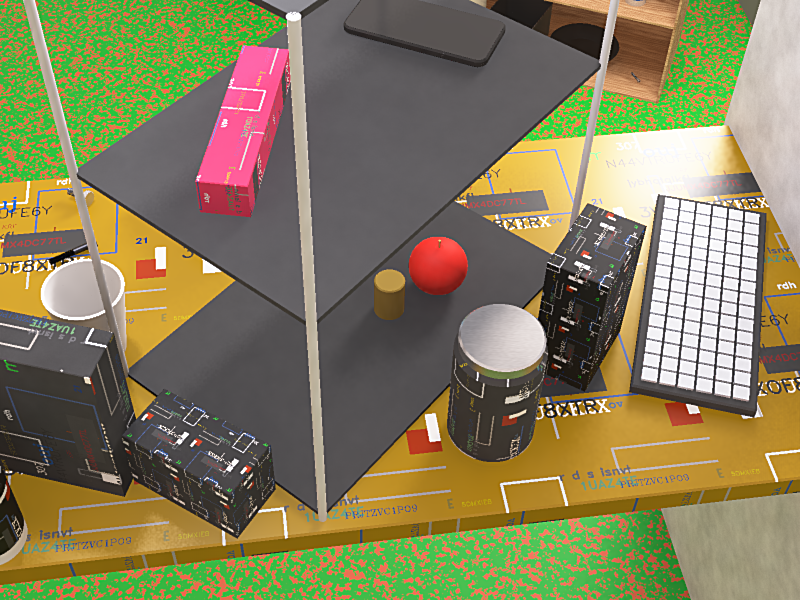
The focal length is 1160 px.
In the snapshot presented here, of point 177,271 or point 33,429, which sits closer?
point 33,429

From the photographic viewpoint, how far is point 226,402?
1.20 m

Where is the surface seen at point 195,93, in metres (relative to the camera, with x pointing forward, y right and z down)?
(1.082, -0.191, -0.192)

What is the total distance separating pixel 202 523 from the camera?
111.1 cm

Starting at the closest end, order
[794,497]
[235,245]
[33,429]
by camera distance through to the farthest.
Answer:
1. [235,245]
2. [33,429]
3. [794,497]

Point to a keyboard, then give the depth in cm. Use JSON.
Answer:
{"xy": [702, 306], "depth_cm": 128.8}

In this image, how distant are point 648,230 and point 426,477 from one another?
1.446 ft

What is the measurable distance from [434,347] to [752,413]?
1.108 feet

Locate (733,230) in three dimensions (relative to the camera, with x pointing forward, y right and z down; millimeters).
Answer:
(1364, 392, -82)

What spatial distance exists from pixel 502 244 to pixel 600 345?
0.22m

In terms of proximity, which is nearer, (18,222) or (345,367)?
(345,367)

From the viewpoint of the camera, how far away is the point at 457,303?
1.29m

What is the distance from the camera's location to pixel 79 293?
4.030 feet

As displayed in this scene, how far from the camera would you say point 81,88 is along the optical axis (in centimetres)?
263.5

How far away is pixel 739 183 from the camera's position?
1.44m

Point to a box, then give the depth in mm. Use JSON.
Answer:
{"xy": [244, 132], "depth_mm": 992}

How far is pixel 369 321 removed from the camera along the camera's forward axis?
1275mm

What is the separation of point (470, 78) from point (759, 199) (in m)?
0.50

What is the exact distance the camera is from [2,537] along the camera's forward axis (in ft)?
3.46
